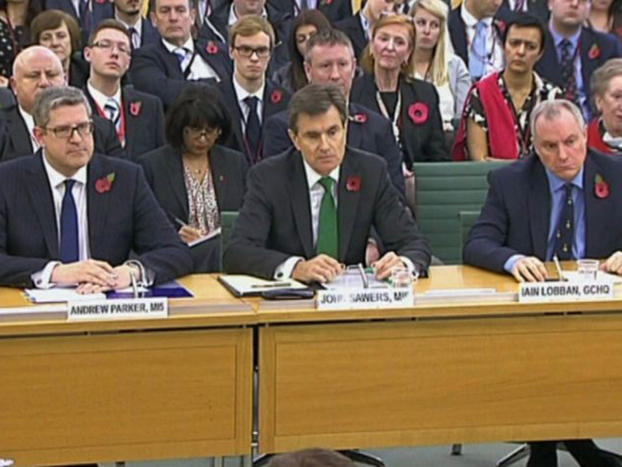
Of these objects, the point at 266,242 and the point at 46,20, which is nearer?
the point at 266,242

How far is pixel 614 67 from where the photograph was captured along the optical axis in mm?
11669

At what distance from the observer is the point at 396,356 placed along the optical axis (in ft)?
25.7

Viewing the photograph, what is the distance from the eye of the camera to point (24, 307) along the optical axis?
7.65m

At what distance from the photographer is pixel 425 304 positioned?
7.88m

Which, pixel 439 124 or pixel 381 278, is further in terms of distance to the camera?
pixel 439 124

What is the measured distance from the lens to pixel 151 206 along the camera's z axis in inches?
365

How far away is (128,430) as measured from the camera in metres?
7.53

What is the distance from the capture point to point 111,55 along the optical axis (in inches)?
478

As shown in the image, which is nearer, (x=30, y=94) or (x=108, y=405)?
(x=108, y=405)

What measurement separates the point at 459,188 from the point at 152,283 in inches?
123

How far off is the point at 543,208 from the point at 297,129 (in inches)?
36.3

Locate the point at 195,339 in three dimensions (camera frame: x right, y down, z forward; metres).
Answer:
(-0.33, 0.30, 7.62)

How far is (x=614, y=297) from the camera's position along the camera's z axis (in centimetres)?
808

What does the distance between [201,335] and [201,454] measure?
0.34 meters

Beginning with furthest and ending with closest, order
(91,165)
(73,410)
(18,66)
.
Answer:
(18,66)
(91,165)
(73,410)

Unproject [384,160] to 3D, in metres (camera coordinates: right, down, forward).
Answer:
(0.27, -0.27, 9.81)

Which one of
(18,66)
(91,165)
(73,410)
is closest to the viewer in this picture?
(73,410)

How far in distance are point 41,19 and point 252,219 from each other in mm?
3397

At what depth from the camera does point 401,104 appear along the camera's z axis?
12.7 meters

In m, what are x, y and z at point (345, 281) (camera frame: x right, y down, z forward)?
(0.11, 0.15, 8.48)

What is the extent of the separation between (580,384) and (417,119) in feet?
15.9

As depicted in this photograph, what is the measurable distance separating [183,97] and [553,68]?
9.17 ft
